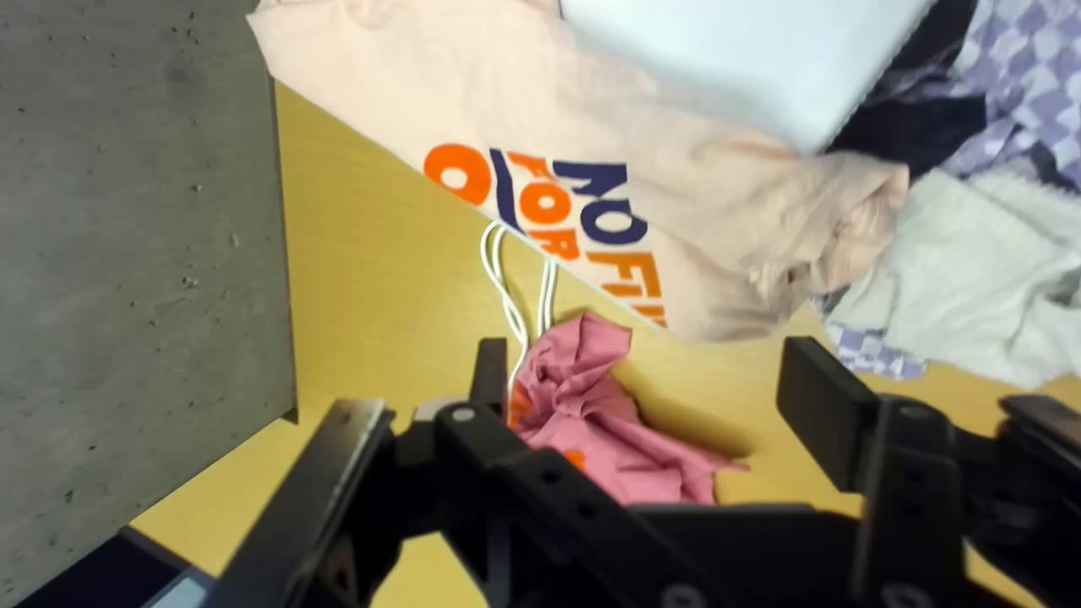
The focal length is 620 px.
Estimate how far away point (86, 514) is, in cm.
59.8
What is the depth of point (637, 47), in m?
0.349
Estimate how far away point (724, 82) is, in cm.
33.4
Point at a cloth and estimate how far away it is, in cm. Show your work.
Position in the image: (572, 416)
Edge pixels: (528, 355), (713, 473)
Apparent size = sqrt((713 - 528)^2 + (473 - 355)^2) = 219 px
Actual size: about 20.7 cm
Distance = focal length * actual size / apparent size = 620 * 20.7 / 219 = 58.6 cm
